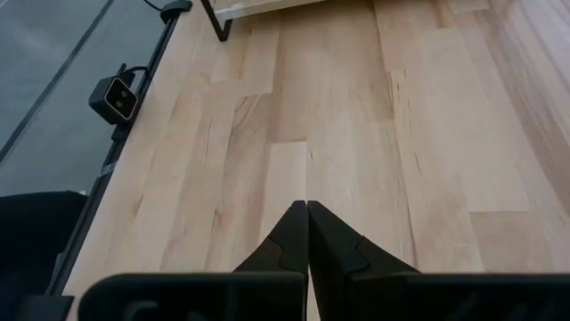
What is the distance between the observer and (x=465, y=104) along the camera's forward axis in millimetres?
296

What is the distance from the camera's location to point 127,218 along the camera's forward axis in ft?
1.036

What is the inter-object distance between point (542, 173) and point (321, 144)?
19.3 centimetres

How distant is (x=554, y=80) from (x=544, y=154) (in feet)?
0.305

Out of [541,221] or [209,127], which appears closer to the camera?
[541,221]

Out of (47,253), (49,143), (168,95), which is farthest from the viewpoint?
(49,143)

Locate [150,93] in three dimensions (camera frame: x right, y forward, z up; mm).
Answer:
(-193, 423, 103)

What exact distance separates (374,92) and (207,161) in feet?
0.680

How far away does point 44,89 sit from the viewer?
202.2cm

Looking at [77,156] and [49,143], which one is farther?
[49,143]

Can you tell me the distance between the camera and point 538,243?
21.9 cm

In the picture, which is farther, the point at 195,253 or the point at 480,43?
the point at 480,43

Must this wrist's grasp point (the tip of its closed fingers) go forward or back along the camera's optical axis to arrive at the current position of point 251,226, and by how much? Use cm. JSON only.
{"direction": "forward", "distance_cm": 16.9}

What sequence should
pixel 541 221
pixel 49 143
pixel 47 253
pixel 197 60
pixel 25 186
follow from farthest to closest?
pixel 49 143
pixel 25 186
pixel 197 60
pixel 47 253
pixel 541 221

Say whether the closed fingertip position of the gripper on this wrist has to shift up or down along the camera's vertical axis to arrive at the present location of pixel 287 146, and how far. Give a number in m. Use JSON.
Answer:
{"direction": "up", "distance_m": 0.037}

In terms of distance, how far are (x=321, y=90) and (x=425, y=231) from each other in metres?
0.195

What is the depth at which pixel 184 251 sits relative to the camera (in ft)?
0.918

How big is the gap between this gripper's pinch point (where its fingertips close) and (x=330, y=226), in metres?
0.026

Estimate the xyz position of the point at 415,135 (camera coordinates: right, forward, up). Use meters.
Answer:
(0.134, 0.291, 0.028)

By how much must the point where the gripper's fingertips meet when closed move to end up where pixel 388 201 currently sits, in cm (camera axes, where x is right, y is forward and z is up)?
(8.6, 15.2, -1.6)

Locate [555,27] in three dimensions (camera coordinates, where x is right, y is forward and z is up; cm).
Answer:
(30.5, 32.2, 15.2)

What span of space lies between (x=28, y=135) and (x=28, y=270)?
1.966m

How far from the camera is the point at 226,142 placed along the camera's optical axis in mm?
341

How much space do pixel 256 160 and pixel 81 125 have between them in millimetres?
1832

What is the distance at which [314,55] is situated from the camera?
386 millimetres

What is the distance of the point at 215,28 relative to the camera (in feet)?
1.419

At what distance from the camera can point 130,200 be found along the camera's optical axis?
0.328 metres
